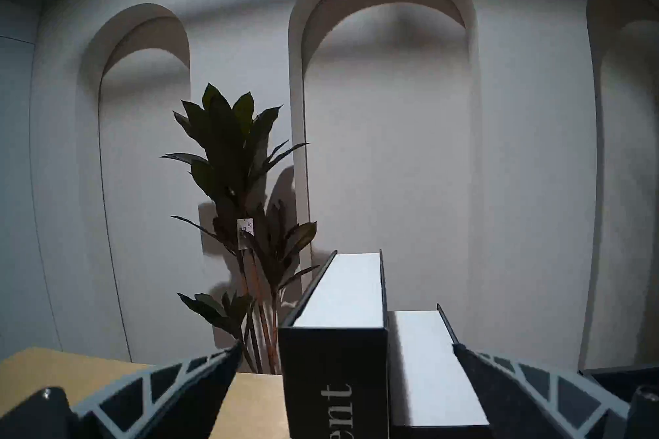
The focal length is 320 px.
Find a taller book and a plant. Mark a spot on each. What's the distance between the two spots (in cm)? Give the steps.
Taller book: at (334, 355), depth ≈ 11.2 cm
Plant: at (232, 135), depth ≈ 111.8 cm
Gap in the image plane ≈ 65.8 cm
Depth gap = 111.8 - 11.2 = 100.6 cm
Straight-line distance = √(gap in the image plane² + depth gap²) = √(65.8² + 100.6²) = 120.2 cm
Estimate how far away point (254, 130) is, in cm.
114.1
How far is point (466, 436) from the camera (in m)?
0.13
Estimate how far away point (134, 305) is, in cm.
187.1
